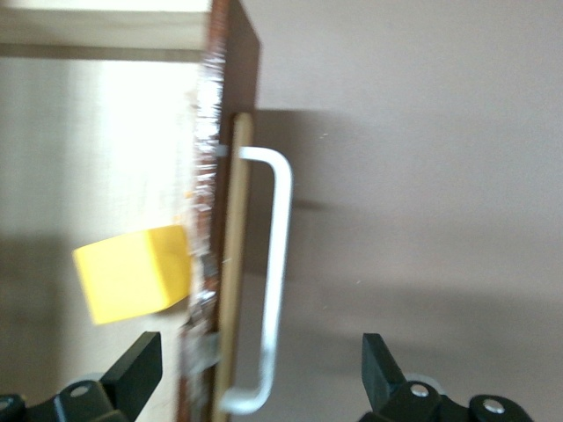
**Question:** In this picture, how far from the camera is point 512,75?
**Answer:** 30.4 cm

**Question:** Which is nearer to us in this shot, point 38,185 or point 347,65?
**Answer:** point 38,185

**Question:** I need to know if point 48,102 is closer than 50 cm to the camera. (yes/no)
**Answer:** yes

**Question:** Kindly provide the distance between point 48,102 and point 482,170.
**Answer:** 36.4 cm

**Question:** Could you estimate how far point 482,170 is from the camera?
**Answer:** 31.2 cm

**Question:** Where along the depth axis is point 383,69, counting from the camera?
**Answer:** 32.7 cm

